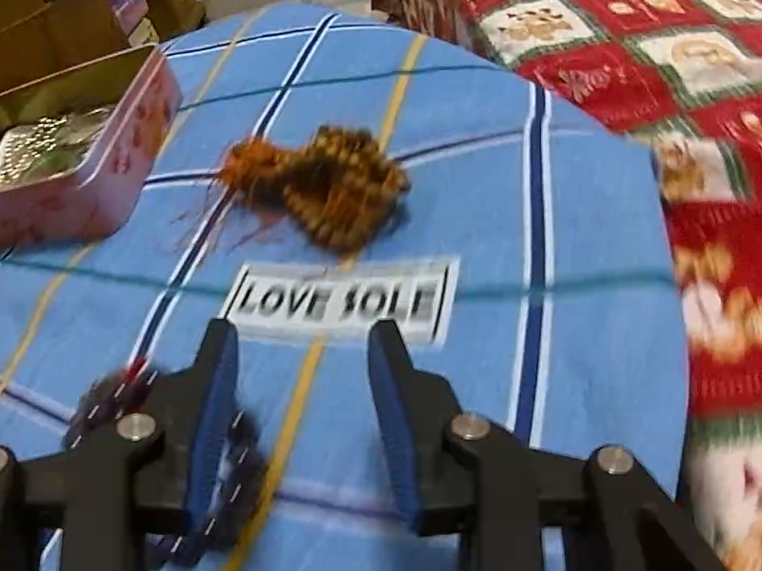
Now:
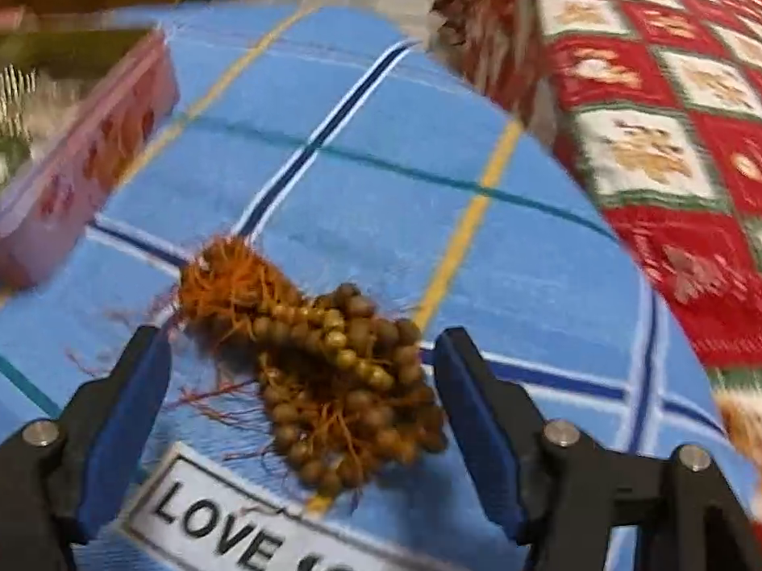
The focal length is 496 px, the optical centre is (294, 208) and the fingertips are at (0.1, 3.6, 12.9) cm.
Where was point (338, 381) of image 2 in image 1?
[333, 174]
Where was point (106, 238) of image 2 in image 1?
[159, 184]
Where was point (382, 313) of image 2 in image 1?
[347, 129]
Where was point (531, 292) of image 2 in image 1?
[450, 110]
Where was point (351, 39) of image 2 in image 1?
[296, 20]
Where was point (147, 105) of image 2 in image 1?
[164, 97]
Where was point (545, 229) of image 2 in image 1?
[452, 77]
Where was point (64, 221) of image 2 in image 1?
[128, 176]
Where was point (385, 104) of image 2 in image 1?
[329, 49]
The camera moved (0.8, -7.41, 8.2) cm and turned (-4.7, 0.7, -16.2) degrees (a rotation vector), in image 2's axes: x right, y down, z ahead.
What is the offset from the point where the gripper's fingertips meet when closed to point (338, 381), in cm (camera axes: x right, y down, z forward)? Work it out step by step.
In image 1: (333, 174)
Lens distortion: small
With the camera's turn undone = (333, 174) rotated by (4.7, -0.7, 16.2) degrees = (341, 145)
Shift in y = 145 - 381 = -236 px
Pixels from centre = 145 - 208 = -63 px
Depth = (focal length * move down - pixels from centre * move ahead) / shift = (496 * (-7.41) - (-63) * 8.2) / (-236) = (-3675.36 - (-516.6)) / (-236) = -3158.76 / (-236) = 13.4 cm
Right of the camera: about 1.3 cm
Down from the camera: about 4.9 cm
From the fingertips = (right, down, depth) - fingertips = (1.3, 4.9, 13.4) - (0.1, 3.6, 12.9) = (1.2, 1.3, 0.5) cm
Between the fingers? maybe
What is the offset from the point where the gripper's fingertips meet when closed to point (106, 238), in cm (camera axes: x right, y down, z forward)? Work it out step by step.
In image 1: (159, 184)
Lens distortion: small
With the camera's turn undone = (159, 184) rotated by (4.7, -0.7, 16.2) degrees = (169, 105)
Shift in y = 105 - 238 = -133 px
Pixels from centre = 105 - 208 = -103 px
Depth = (focal length * move down - pixels from centre * move ahead) / shift = (496 * (-7.41) - (-103) * 8.2) / (-133) = (-3675.36 - (-844.6)) / (-133) = -2830.76 / (-133) = 21.3 cm
Right of the camera: about -8.6 cm
Down from the camera: about 1.4 cm
From the fingertips = (right, down, depth) - fingertips = (-8.6, 1.4, 21.3) - (0.1, 3.6, 12.9) = (-8.7, -2.2, 8.4) cm
Between the fingers? no
